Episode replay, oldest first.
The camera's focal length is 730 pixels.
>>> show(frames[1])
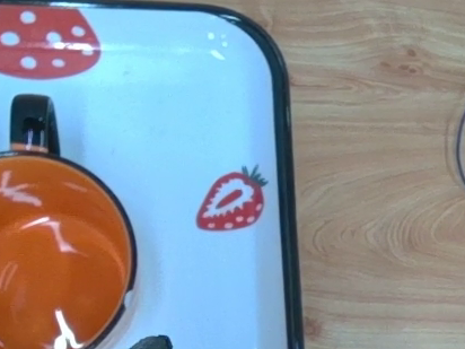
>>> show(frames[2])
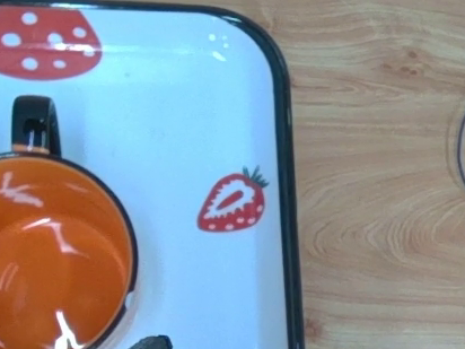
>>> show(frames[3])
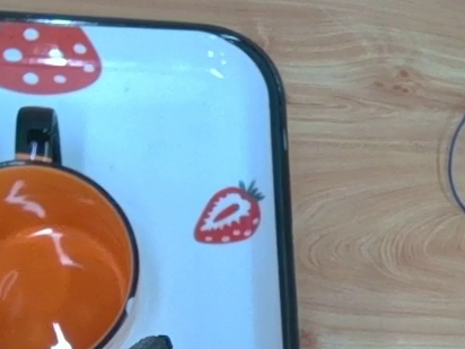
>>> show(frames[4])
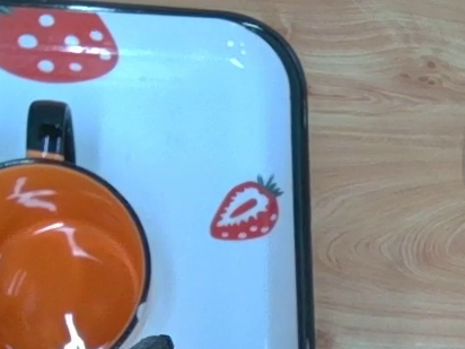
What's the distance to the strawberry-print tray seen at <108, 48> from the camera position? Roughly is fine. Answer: 41 centimeters
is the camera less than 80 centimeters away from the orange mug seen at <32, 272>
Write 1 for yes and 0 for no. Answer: 1
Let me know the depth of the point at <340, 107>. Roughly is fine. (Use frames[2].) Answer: 43 centimeters
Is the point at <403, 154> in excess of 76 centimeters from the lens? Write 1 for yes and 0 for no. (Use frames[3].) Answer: 0
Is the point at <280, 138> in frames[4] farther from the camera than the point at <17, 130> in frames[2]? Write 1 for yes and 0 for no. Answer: 1
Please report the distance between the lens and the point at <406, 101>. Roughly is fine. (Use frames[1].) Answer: 43 centimeters
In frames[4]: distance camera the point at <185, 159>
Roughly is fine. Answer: 40 centimeters
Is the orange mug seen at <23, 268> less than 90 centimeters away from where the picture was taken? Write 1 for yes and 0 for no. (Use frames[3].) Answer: 1
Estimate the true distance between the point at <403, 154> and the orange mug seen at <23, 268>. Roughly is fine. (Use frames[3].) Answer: 22 centimeters
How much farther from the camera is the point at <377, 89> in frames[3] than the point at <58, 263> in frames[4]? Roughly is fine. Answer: 8 centimeters
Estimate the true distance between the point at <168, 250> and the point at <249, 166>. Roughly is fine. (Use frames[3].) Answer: 7 centimeters
